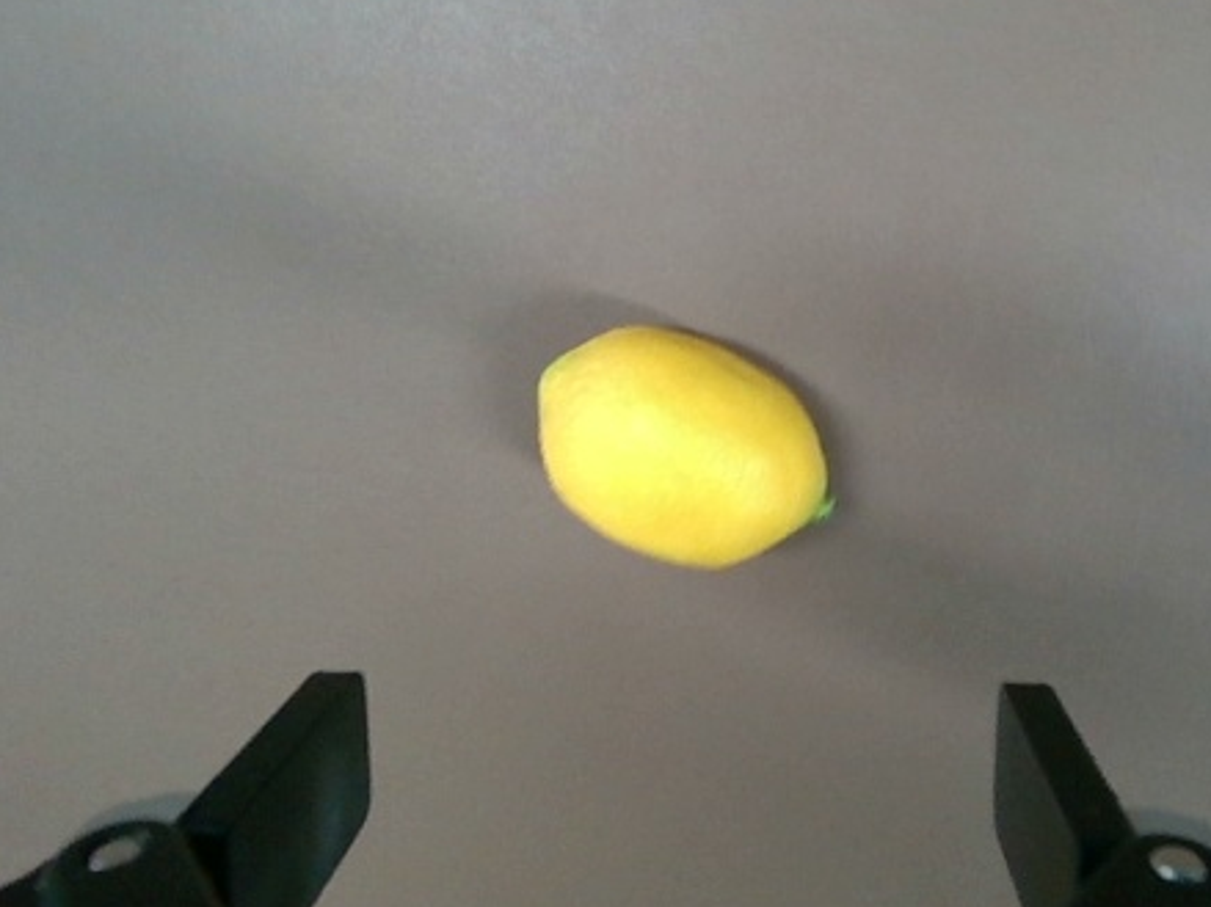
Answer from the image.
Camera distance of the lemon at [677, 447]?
The camera is 29.0 cm from the lemon at [677, 447].
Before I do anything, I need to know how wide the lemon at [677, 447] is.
Around 7.3 cm, I'd say.
